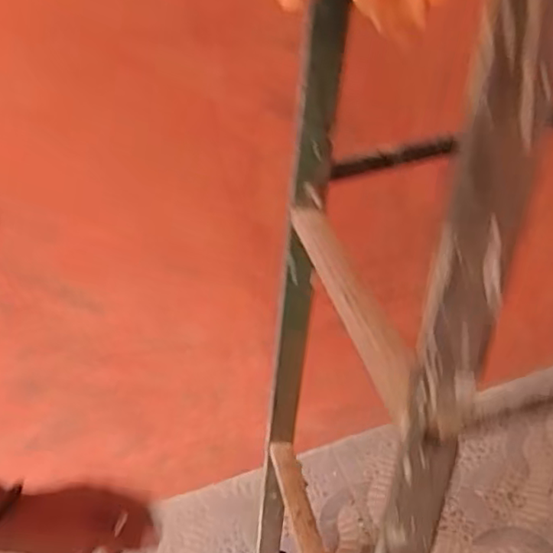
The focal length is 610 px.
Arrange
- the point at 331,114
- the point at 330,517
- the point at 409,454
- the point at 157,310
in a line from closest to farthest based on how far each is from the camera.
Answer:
the point at 409,454 < the point at 331,114 < the point at 157,310 < the point at 330,517

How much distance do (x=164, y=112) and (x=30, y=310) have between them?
33.3 cm

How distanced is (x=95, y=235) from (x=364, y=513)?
66.8cm

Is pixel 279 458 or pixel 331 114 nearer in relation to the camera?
pixel 331 114

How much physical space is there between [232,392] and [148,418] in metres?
0.148

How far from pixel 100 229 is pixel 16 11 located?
0.256 meters

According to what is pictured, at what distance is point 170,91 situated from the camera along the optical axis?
82.1cm

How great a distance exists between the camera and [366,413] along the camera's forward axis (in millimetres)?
1164

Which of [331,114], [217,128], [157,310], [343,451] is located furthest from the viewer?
[343,451]

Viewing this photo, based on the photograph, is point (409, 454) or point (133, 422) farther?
point (133, 422)

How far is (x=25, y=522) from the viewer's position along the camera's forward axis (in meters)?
0.522

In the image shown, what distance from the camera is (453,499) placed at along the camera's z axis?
1074 millimetres

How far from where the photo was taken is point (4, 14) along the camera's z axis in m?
0.756

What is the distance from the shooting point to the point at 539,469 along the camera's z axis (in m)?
1.078

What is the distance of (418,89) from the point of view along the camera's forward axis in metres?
0.888

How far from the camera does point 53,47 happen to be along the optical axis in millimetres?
778

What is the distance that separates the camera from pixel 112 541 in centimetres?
52.3

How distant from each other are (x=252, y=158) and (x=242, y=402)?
42.9cm

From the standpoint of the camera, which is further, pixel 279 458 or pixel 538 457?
pixel 538 457

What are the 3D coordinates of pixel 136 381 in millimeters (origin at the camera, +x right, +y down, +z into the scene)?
(-224, 177, 1018)

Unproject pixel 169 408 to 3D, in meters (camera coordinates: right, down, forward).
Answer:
(-0.181, 0.234, 1.065)

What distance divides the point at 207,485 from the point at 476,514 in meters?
0.537

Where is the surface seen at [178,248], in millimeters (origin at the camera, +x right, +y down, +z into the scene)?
(-136, -33, 923)
